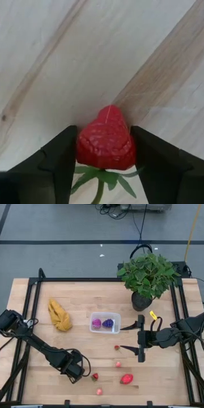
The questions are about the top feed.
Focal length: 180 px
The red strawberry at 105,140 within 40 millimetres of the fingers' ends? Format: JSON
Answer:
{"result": true}
